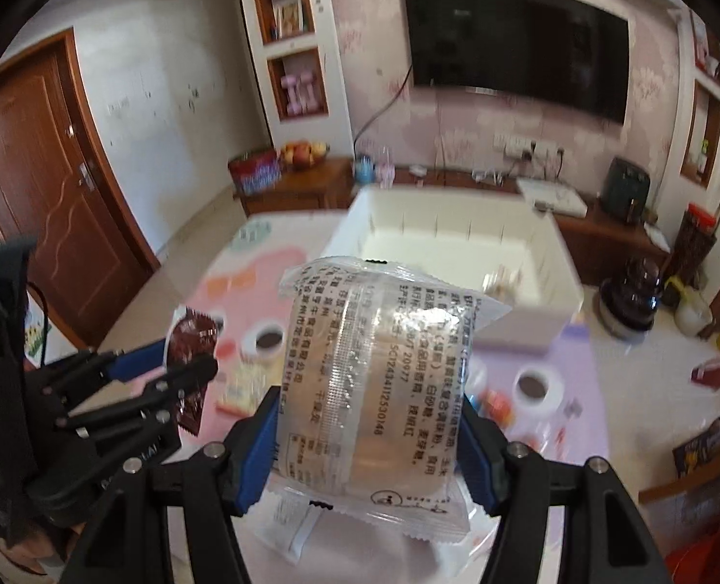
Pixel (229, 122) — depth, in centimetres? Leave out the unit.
233.2
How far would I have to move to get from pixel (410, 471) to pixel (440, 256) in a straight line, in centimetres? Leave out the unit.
41.5
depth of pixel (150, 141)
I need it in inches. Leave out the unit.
63.0
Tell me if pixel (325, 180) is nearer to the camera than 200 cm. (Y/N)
Y
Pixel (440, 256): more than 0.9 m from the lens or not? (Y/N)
N
